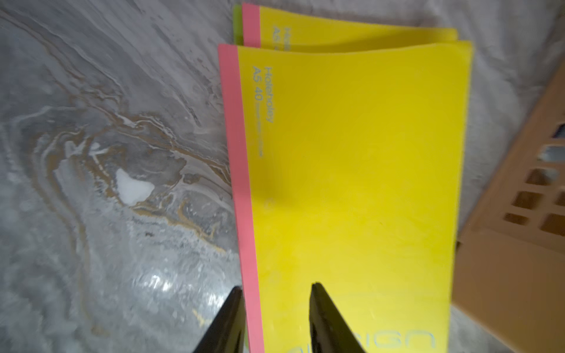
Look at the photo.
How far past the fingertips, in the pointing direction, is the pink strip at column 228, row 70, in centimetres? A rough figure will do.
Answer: 6 centimetres
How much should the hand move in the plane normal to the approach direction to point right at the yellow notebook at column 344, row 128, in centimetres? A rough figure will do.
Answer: right 4 centimetres, up 6 centimetres
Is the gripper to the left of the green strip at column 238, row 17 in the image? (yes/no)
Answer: no
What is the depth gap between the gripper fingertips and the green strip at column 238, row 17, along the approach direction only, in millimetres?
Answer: 78 millimetres
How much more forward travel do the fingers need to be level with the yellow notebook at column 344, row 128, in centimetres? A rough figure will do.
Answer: 6 centimetres
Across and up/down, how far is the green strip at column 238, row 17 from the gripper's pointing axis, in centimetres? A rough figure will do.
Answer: left 2 centimetres, up 11 centimetres
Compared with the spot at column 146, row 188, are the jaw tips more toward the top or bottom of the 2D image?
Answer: bottom
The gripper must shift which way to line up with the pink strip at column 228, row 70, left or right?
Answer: left
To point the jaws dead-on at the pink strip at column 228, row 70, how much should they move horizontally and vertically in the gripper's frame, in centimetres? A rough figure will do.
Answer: left 3 centimetres, up 9 centimetres
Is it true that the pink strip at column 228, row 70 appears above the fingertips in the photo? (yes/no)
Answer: yes
